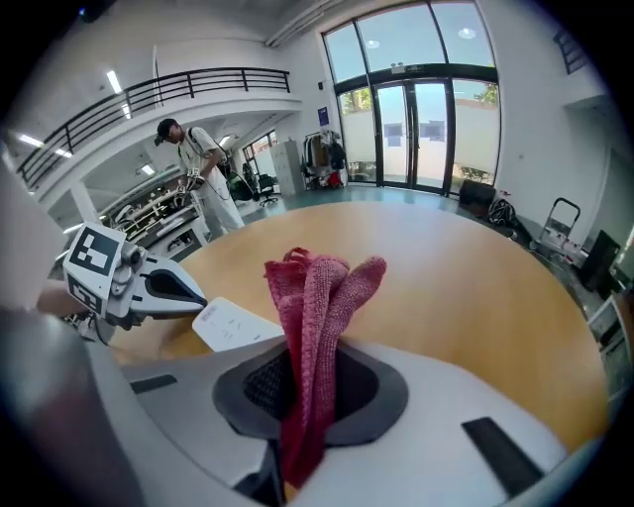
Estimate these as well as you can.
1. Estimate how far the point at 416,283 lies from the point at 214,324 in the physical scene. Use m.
0.267 meters
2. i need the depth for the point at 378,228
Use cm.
30.5 centimeters
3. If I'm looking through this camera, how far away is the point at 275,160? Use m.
3.663 meters
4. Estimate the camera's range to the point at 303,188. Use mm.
4113 millimeters
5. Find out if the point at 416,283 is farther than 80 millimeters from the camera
yes
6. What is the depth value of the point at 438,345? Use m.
0.105 meters
